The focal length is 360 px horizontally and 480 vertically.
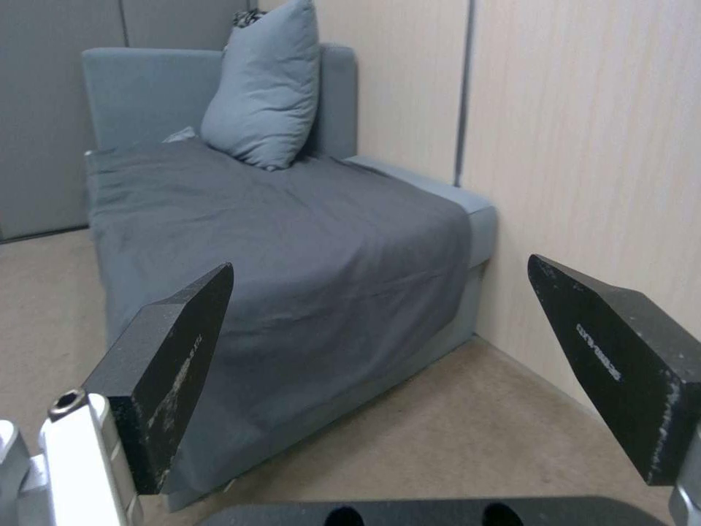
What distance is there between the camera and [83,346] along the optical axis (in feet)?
2.882

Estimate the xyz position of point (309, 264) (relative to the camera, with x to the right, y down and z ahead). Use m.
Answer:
(-0.065, -0.001, 0.540)

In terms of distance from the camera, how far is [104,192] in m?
0.781

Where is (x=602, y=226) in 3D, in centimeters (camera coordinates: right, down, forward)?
(47.5, -5.6, 66.9)

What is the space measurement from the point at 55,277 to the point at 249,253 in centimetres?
104.3

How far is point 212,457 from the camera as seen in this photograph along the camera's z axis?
1.550 ft

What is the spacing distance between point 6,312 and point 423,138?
123.0 cm

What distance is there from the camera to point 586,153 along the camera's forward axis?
669 mm

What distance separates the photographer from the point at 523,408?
75.7cm

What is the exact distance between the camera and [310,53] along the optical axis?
1.082 m

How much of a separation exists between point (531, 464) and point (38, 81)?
1.845 m

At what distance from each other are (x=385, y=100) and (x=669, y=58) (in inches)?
26.05

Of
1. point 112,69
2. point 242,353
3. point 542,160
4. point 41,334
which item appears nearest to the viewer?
point 242,353

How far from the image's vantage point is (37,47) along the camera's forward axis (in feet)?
4.297

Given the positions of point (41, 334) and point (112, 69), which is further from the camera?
point (112, 69)

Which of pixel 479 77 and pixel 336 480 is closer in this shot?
pixel 336 480

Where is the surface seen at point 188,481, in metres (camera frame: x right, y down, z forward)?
(-0.226, 0.223, 0.487)

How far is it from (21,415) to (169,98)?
3.448ft

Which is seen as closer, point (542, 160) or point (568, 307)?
point (568, 307)

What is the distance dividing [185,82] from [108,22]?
32.9 cm

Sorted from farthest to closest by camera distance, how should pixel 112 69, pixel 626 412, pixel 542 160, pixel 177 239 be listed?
pixel 112 69, pixel 542 160, pixel 177 239, pixel 626 412

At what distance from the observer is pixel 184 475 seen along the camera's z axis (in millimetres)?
484

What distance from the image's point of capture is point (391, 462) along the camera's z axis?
65.0cm
